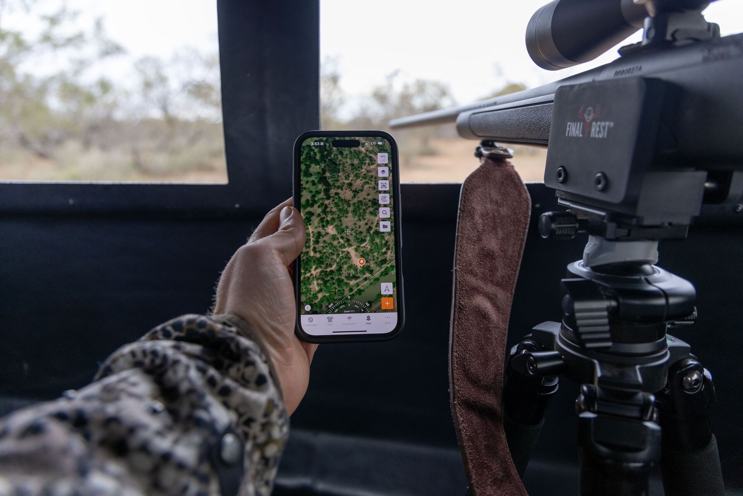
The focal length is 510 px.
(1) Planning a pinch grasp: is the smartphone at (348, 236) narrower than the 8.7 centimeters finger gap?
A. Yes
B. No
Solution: A
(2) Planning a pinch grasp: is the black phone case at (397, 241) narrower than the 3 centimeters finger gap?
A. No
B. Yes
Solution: A
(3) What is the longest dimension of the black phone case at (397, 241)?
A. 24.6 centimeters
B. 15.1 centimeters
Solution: B
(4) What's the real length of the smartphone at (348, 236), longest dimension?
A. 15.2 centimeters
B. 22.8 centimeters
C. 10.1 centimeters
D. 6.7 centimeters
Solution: A
